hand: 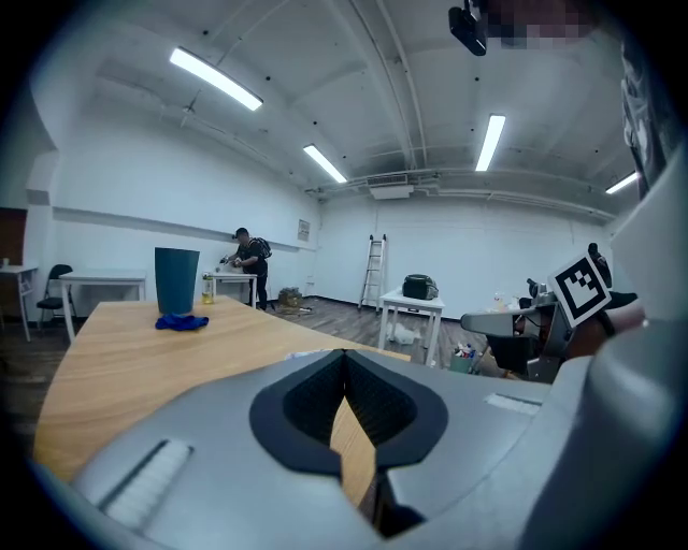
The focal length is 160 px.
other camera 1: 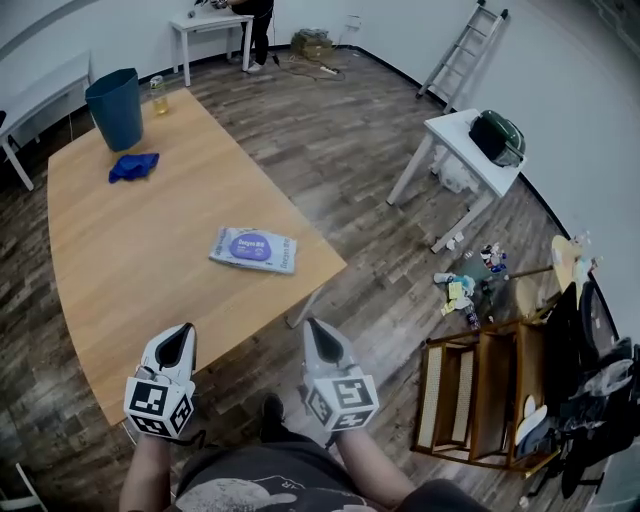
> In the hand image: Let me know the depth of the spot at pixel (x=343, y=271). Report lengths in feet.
14.3 ft
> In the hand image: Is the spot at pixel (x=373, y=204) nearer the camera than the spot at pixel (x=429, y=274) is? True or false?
false
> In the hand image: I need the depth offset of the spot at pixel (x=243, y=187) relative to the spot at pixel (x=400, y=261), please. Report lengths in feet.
-3.4 ft
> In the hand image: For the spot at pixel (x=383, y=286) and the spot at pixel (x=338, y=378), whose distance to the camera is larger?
the spot at pixel (x=383, y=286)
